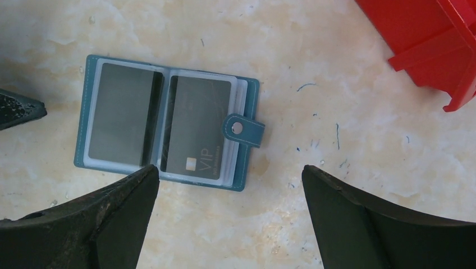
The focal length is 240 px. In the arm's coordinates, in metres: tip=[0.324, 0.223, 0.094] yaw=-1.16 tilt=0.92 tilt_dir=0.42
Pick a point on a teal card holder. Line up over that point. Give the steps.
Teal card holder: pixel (248, 137)
Spot straight below the gripper: (233, 163)
Gap right in the image ≈ 0.012 m
Gap up in the image ≈ 0.022 m
Image right, in the arm's axes = (cos(yaw), sin(yaw)) = (cos(-1.16), sin(-1.16)) = (0.399, -0.917)
Image up, in the arm's axes = (-sin(yaw), cos(yaw)) = (0.917, 0.399)
Move = gap right × image right + gap up × image up = 0.012 × (0.399, -0.917) + 0.022 × (0.917, 0.399) = (0.025, -0.002) m
Goal = tip + move = (0.324, 0.223) + (0.025, -0.002) = (0.349, 0.221) m
Distance to move = √(0.025² + (-0.002)²) = 0.025 m
Lined up already (within 0.02 m)? 0.025 ≥ 0.02, so no
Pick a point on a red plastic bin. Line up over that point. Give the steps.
Red plastic bin: pixel (425, 27)
Spot straight below the gripper: (233, 163)
Gap right in the image ≈ 0.138 m
Gap up in the image ≈ 0.102 m
Image right, in the arm's axes = (cos(yaw), sin(yaw)) = (cos(-1.16), sin(-1.16)) = (0.399, -0.917)
Image up, in the arm's axes = (-sin(yaw), cos(yaw)) = (0.917, 0.399)
Move = gap right × image right + gap up × image up = 0.138 × (0.399, -0.917) + 0.102 × (0.917, 0.399) = (0.149, -0.086) m
Goal = tip + move = (0.324, 0.223) + (0.149, -0.086) = (0.473, 0.137) m
Distance to move = √(0.149² + (-0.086)²) = 0.172 m
Lined up already (within 0.02 m)? 0.172 ≥ 0.02, so no
